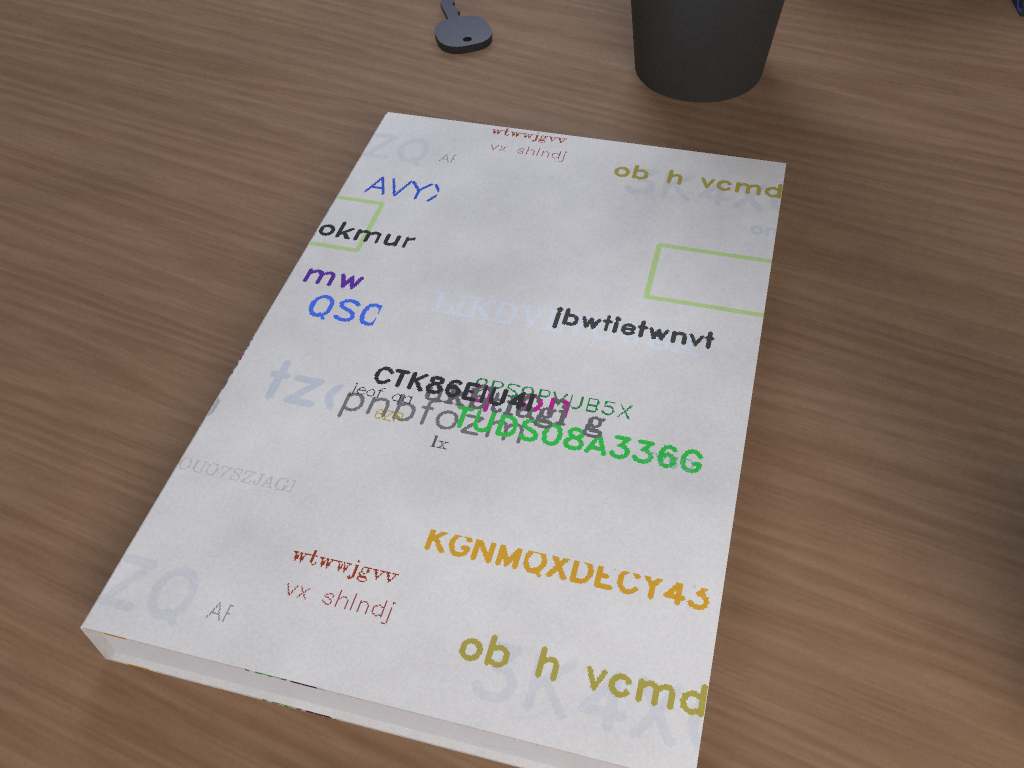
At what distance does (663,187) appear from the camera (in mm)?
338

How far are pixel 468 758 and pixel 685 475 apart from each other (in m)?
0.090

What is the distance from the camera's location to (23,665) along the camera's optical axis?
0.253 m

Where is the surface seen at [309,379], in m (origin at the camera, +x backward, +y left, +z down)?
(-0.288, 0.060, -0.001)

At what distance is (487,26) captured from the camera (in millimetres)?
440

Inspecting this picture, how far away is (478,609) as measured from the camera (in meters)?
0.238

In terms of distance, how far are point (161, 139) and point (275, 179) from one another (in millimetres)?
59

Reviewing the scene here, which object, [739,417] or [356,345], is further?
[356,345]

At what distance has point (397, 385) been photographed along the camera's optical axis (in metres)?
0.285

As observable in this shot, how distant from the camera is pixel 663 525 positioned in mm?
251

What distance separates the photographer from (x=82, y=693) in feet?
0.813

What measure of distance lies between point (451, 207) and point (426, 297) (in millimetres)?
44

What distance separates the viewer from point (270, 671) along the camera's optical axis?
0.230m

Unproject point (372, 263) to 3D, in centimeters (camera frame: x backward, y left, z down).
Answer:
(-31.9, 4.5, -3.9)

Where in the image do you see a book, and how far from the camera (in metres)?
[477,454], 0.268 metres

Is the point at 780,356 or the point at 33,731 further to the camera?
the point at 780,356

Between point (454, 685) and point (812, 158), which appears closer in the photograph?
point (454, 685)

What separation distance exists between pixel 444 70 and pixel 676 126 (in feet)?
0.347
